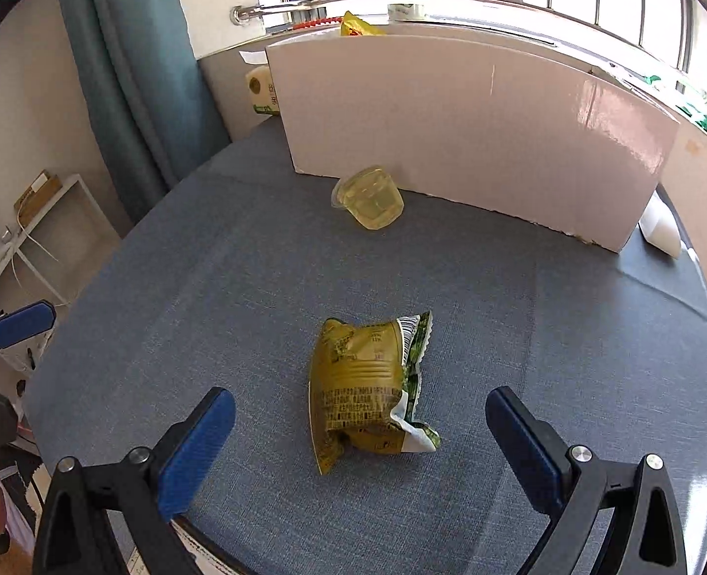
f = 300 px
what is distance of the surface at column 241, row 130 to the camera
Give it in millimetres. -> Depth: 577 millimetres.
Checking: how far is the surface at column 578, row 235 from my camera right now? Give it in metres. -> About 0.177 metres from the camera.
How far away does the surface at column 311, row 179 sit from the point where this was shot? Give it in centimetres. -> Depth: 24.6 centimetres.
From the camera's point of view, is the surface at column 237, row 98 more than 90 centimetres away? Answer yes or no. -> no
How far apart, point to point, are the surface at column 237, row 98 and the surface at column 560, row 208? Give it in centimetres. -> I get 61.1 centimetres.
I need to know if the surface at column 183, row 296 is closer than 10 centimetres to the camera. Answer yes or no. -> no
